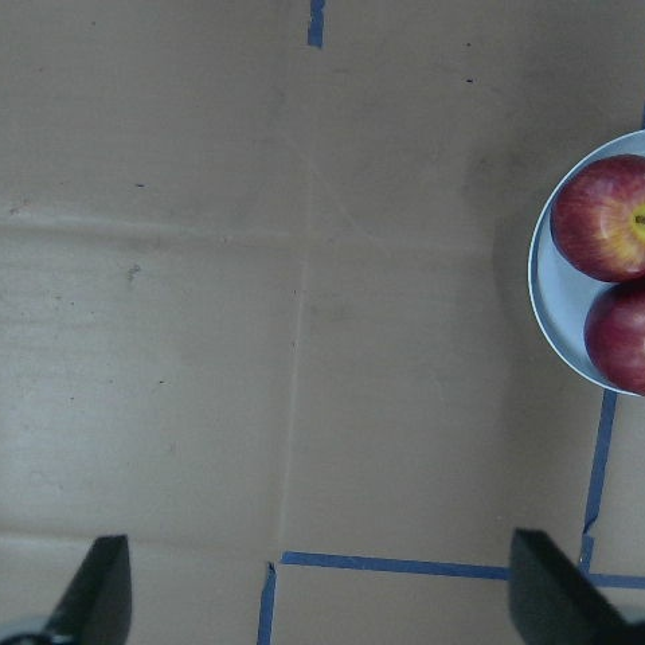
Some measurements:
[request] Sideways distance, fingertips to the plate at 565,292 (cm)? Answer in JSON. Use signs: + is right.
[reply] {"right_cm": 19.1}
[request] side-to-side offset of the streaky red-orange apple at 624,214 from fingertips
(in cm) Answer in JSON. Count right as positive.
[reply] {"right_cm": 19.5}
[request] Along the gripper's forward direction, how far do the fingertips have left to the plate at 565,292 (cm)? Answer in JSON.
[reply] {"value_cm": 28.3}
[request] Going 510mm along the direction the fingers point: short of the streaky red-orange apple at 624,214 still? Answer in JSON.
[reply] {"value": false}
